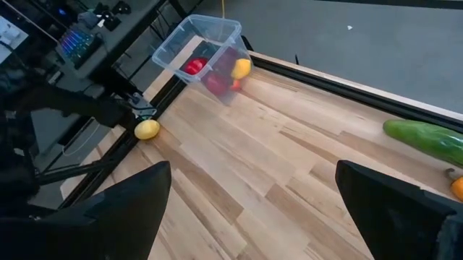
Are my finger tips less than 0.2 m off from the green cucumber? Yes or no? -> no
